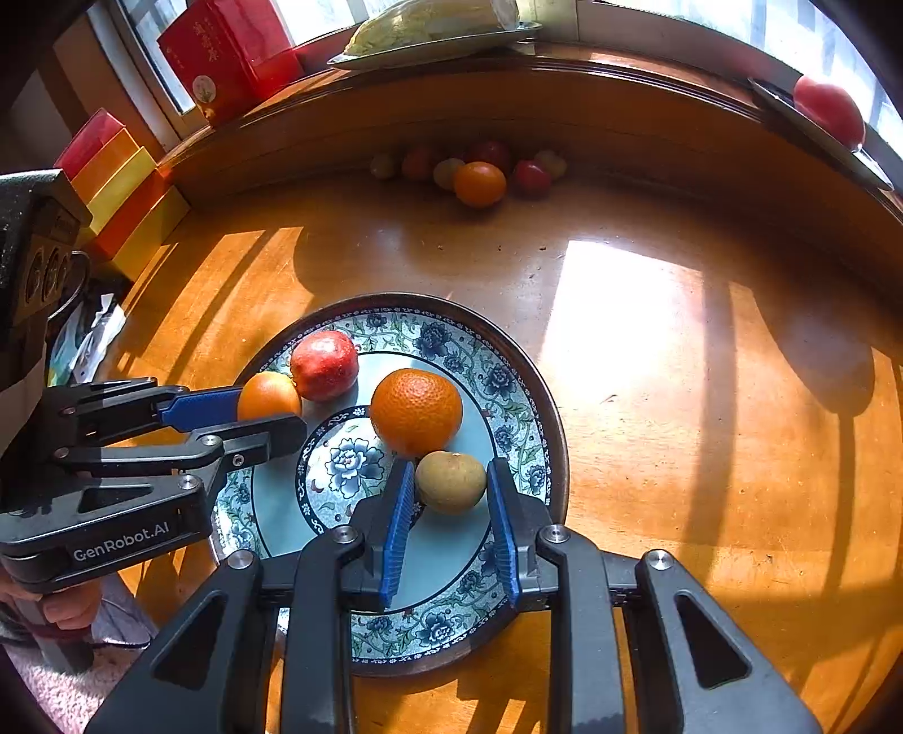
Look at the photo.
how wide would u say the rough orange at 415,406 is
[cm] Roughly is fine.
4

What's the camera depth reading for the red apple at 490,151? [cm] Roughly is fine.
21

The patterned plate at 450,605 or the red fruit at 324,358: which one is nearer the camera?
patterned plate

